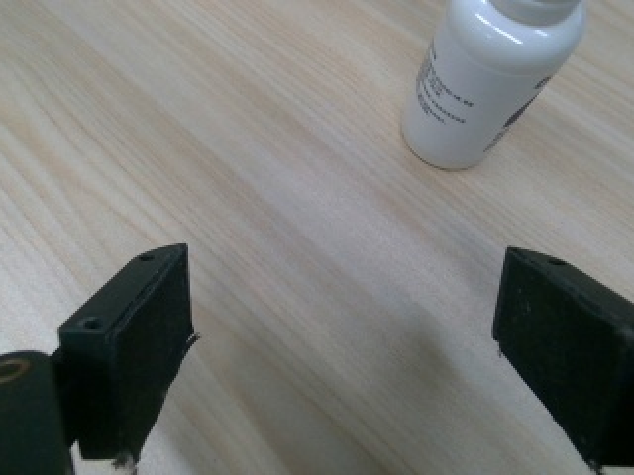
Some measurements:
<question>The spot at pixel (619, 252) from the spot at pixel (428, 86), distance?
a) 0.350m
b) 0.167m
c) 0.731m
d) 0.080m</question>
<answer>d</answer>
<question>The spot at pixel (442, 38) from the spot at pixel (512, 64), distance?</question>
<answer>0.019m</answer>
<question>The spot at pixel (480, 111) from the spot at pixel (422, 369), distance?
a) 0.268m
b) 0.071m
c) 0.036m
d) 0.138m</question>
<answer>b</answer>
<question>distance camera the spot at pixel (480, 111)
a) 0.054m
b) 0.114m</question>
<answer>b</answer>
<question>Please report the distance between the lens and the spot at pixel (442, 38).
a) 0.107m
b) 0.225m
c) 0.051m
d) 0.473m</question>
<answer>a</answer>
